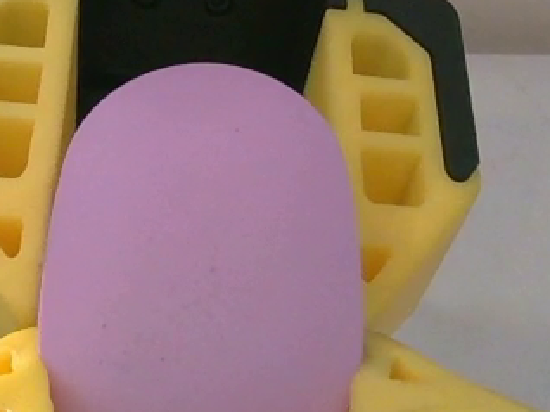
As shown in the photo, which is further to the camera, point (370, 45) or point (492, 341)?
point (492, 341)

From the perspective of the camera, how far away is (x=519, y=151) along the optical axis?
0.601 metres

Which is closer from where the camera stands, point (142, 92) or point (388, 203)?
point (142, 92)

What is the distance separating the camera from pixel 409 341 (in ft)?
1.501

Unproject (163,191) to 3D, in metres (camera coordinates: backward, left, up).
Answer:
(-0.089, 0.015, 0.002)

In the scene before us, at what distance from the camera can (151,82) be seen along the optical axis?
9.7 centimetres

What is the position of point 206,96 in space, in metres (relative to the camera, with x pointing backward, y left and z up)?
(-0.096, 0.010, 0.016)

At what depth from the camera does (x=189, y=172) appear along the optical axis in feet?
0.297

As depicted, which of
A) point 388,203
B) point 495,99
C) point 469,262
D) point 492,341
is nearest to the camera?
point 388,203

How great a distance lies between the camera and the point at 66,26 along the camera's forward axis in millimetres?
109

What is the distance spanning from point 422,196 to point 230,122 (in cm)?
3.7

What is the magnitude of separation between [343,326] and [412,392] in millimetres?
11

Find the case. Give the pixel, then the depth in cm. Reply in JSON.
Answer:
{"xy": [206, 298], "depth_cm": 8.4}

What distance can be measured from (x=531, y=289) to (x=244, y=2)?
0.406 metres

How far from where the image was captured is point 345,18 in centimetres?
12.3

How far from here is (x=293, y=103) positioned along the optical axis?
97 mm

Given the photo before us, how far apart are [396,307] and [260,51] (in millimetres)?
70

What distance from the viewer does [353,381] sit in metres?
0.081
